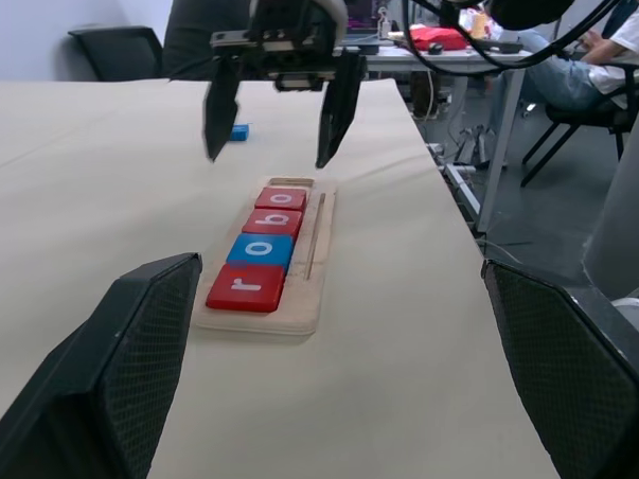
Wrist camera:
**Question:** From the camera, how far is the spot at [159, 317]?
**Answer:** about 0.075 m

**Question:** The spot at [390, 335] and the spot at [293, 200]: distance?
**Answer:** about 0.115 m

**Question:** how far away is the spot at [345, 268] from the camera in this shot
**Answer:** about 0.227 m

